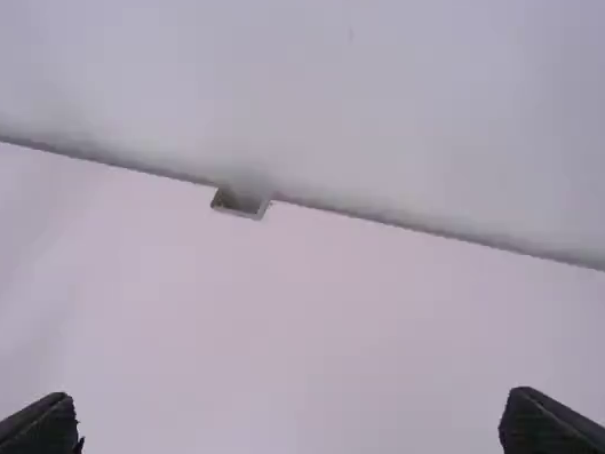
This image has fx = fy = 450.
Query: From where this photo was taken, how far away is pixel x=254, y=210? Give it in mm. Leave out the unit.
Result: 517
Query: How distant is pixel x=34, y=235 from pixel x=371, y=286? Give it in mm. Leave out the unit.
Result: 384
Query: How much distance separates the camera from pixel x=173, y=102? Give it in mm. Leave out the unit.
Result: 470
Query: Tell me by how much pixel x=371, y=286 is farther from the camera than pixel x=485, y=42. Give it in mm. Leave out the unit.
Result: 122
